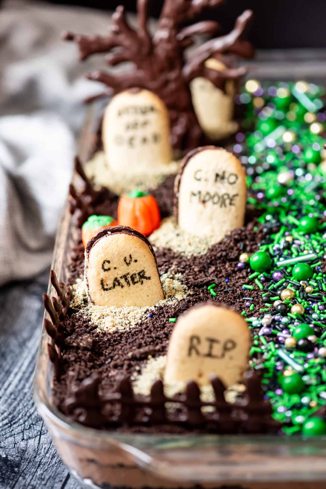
depth of the spot at (3, 49)
Give it in centimeters. Format: JSON
=> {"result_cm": 69.2}
Depth to the orange pumpkin candy seen at (139, 212), please. Give it in centimeters. Format: JSON
=> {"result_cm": 47.7}
Which one is deeper in the image, the piped chocolate trim seen at (159, 414) or the chocolate tree branch seen at (220, 48)? Format: JSON
=> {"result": "chocolate tree branch"}
Now find how far the tombstone with 'r.i.p.' seen at (208, 346) is from the chocolate tree branch seen at (220, 48). Give it in centimeters. Format: JSON
=> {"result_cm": 27.7}
From the camera, how far is the tombstone with 'r.i.p.' seen at (208, 346)? Give it in centimeters. Format: JSON
=> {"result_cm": 36.0}
